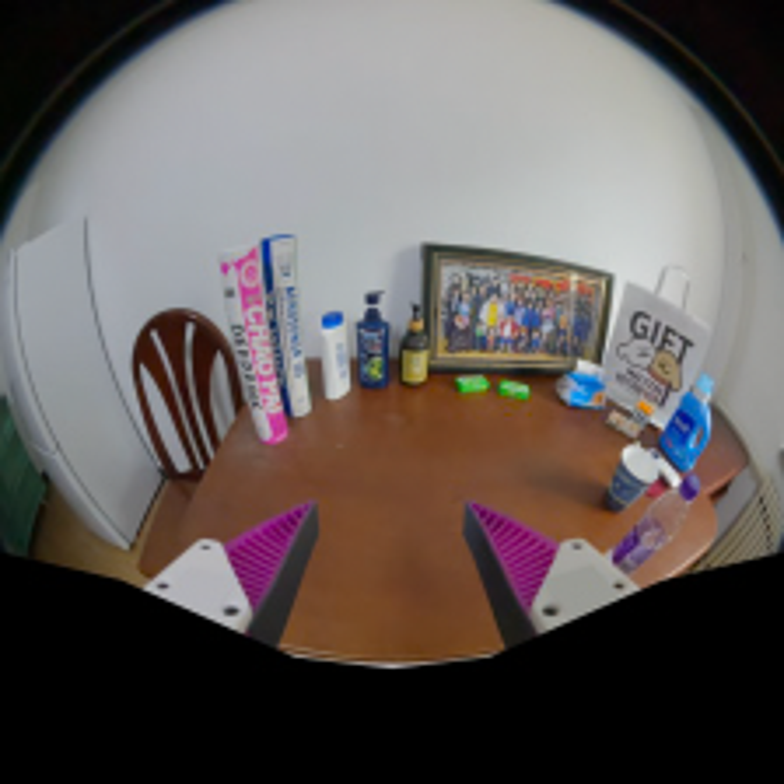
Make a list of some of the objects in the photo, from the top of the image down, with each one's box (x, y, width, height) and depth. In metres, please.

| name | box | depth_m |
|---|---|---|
| framed group photo | [424, 245, 188, 129] | 0.772 |
| pink shuttlecock tube | [220, 245, 67, 199] | 0.396 |
| dark blue pump bottle | [357, 290, 31, 98] | 0.676 |
| brown pump bottle | [399, 304, 31, 81] | 0.723 |
| brown wooden chair | [133, 308, 109, 270] | 0.705 |
| white bottle | [322, 312, 28, 87] | 0.640 |
| blue tissue pack | [556, 360, 50, 50] | 0.691 |
| green small packet | [455, 374, 35, 18] | 0.765 |
| green small packet | [497, 382, 31, 17] | 0.741 |
| paper cup | [606, 444, 52, 67] | 0.420 |

